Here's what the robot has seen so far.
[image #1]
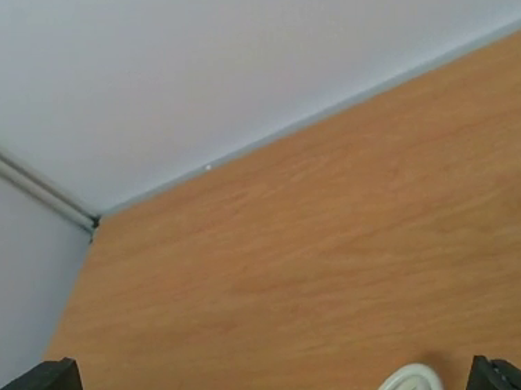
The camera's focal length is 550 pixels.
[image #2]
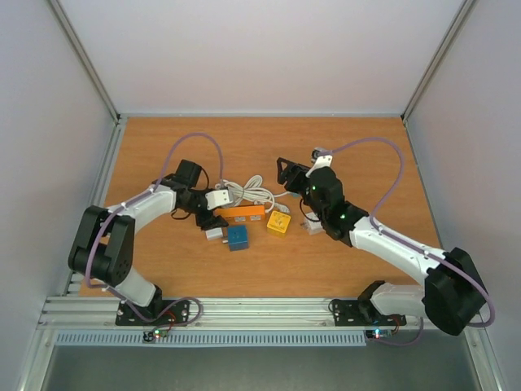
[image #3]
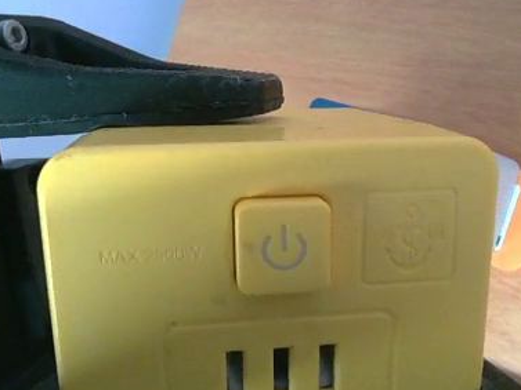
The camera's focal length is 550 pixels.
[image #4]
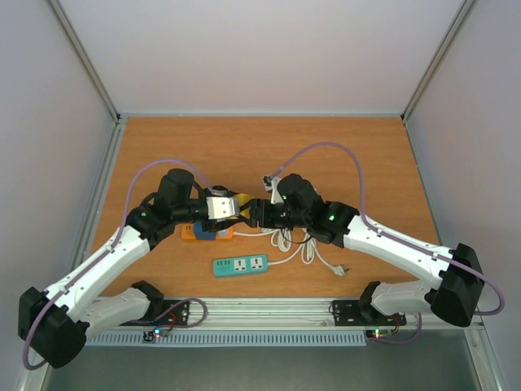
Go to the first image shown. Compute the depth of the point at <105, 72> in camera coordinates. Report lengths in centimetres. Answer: 62.1 centimeters.
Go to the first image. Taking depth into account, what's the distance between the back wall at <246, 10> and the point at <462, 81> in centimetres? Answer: 21.1 centimeters.
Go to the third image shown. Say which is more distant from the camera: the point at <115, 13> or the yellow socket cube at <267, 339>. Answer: The point at <115, 13>.
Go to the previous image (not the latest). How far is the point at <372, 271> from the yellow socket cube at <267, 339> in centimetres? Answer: 1.7 centimeters.
